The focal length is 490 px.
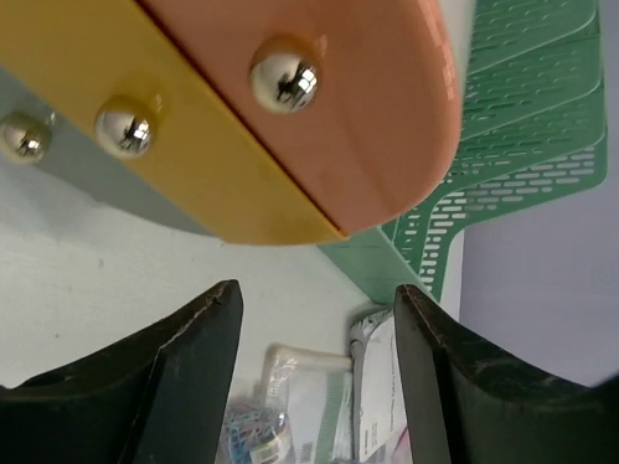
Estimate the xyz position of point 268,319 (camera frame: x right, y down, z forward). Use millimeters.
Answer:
(-39, 84, 467)

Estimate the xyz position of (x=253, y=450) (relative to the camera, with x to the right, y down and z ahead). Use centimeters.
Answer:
(-4.4, 17.2, 38.2)

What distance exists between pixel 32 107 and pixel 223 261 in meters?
0.220

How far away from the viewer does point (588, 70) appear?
0.480 m

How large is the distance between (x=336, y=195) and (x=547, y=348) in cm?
86.5

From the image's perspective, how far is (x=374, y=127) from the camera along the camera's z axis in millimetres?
172

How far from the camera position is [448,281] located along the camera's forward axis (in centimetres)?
89.6

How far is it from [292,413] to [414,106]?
0.400m

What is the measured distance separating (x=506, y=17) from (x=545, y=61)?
8.2 centimetres

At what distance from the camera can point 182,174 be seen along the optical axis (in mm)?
222

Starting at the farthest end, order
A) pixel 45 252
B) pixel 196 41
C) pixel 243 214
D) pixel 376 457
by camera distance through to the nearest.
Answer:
pixel 376 457 → pixel 45 252 → pixel 243 214 → pixel 196 41

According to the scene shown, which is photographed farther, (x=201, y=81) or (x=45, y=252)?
(x=45, y=252)

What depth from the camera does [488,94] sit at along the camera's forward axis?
53.3 centimetres

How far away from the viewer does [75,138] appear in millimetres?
235

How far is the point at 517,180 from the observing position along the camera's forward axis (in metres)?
0.635

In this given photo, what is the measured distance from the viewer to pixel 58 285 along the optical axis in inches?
11.94

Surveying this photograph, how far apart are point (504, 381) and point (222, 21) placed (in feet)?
0.412

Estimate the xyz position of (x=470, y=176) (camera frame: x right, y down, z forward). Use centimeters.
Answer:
(21.1, -7.2, 62.7)

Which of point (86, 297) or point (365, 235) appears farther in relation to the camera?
point (365, 235)

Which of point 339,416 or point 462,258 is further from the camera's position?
point 462,258

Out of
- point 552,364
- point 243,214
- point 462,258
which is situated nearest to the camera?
point 243,214

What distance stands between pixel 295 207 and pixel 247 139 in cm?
4.8

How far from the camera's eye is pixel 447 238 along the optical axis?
25.33 inches
